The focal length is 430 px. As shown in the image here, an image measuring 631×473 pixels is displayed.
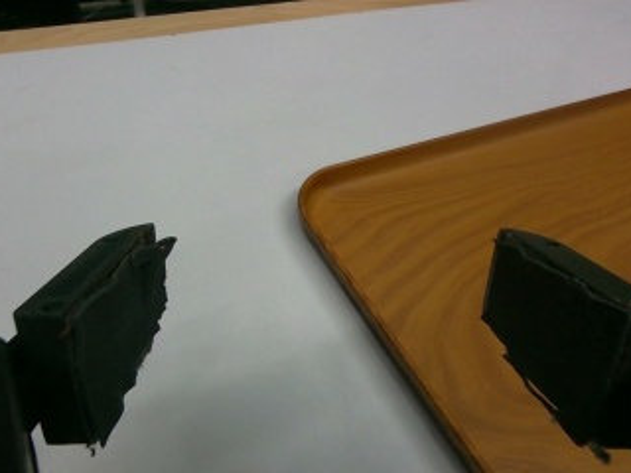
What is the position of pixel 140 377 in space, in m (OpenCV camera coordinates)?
(-0.071, 0.057, 0.168)

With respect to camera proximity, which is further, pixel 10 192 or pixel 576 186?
pixel 576 186

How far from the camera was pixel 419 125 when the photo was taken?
1.043 feet

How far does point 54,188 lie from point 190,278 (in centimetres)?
10.6

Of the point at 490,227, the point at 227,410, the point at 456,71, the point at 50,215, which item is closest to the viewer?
the point at 227,410

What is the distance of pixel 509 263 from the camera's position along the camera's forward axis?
3.65 inches

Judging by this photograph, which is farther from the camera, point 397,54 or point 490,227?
point 397,54

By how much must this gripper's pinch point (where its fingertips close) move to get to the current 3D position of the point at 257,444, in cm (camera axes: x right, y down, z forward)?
(-2.3, 6.9, 4.3)

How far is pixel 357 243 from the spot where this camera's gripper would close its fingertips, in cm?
11.5

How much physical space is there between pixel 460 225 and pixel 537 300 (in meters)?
0.167

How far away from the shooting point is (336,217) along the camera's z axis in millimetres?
238

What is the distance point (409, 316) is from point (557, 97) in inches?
10.89

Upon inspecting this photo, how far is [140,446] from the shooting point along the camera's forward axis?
0.494 feet

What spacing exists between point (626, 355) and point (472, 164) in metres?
0.236

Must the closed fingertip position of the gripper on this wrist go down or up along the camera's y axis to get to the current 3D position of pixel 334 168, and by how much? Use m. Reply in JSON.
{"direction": "up", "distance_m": 0.047}

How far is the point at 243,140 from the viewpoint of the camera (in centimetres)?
28.4

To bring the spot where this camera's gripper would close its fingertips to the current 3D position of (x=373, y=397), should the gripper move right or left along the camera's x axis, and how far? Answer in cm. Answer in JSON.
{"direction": "right", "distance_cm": 2.2}

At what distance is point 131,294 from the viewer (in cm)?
8.0

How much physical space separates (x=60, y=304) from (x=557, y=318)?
3.36 inches

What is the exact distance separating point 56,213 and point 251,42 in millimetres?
250

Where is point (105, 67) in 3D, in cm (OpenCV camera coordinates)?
(-17.0, -13.6, 33.3)

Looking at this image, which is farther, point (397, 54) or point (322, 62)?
point (397, 54)

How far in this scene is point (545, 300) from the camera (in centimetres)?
8.3

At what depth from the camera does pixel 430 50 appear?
41.2 cm

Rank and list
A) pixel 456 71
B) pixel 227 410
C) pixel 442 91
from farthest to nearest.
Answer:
pixel 456 71 > pixel 442 91 > pixel 227 410

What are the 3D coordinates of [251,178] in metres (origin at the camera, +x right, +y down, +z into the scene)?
(-0.039, -0.035, 0.259)

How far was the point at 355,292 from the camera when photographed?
0.198 m
